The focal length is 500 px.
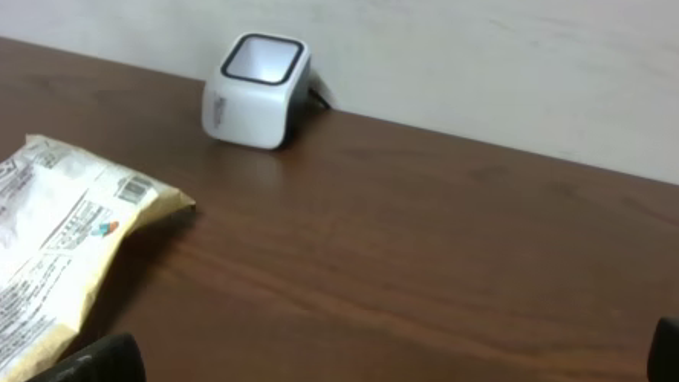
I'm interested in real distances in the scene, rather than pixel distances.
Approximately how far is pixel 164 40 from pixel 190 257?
40.0 centimetres

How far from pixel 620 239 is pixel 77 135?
0.54 meters

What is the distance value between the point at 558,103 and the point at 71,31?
64.4 centimetres

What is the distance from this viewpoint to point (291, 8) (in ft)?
1.97

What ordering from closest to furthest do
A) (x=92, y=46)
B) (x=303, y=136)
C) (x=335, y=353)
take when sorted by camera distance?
(x=335, y=353)
(x=303, y=136)
(x=92, y=46)

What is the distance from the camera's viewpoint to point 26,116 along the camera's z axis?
54.0 centimetres

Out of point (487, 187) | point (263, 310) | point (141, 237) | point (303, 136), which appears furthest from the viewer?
point (303, 136)

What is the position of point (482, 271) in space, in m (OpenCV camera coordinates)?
(0.116, 0.065, 0.390)

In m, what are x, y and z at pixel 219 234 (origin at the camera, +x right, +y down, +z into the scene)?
(-0.093, 0.034, 0.402)

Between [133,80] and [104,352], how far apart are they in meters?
0.63

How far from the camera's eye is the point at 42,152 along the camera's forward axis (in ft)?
1.19

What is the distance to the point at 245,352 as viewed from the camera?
12.01 inches

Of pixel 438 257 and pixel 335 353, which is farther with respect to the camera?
pixel 438 257

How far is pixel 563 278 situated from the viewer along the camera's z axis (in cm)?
38.9

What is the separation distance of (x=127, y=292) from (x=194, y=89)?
37.4 cm

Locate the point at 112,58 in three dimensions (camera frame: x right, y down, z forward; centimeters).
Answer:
(-30.7, -18.0, 70.6)

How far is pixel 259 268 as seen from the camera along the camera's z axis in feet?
1.22

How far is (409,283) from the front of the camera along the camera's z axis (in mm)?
370

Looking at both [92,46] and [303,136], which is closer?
[303,136]

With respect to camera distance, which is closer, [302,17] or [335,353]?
[335,353]

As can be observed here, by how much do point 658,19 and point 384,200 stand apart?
13.67 inches

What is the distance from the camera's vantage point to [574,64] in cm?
53.3

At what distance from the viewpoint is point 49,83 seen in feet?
2.03
